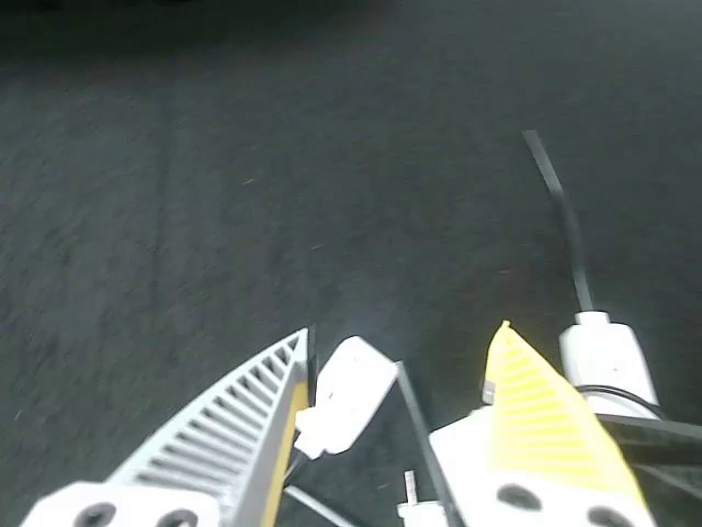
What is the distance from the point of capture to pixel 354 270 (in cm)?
28.5

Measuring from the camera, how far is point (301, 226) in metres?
0.30

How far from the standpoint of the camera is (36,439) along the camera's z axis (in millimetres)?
247

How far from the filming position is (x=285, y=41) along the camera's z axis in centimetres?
35.8

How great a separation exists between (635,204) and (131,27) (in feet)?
1.18

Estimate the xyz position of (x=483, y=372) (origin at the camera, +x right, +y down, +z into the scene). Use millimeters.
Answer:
(75, 60, 262)

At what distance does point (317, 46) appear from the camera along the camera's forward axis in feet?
1.17

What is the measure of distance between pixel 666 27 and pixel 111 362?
17.23 inches

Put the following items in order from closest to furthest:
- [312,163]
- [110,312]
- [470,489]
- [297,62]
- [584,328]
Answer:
[470,489]
[584,328]
[110,312]
[312,163]
[297,62]

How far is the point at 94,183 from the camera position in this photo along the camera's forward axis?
1.008 ft

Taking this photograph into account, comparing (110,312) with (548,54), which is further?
(548,54)

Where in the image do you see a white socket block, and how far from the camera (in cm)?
(348, 390), 24.5 cm

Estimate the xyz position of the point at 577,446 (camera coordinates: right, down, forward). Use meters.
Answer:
(0.040, 0.032, 0.085)

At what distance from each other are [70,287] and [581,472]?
276 mm

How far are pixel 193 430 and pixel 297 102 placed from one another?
0.28m

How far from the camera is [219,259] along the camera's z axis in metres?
0.29

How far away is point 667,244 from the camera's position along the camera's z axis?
29.3 centimetres

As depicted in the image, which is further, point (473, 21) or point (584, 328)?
point (473, 21)
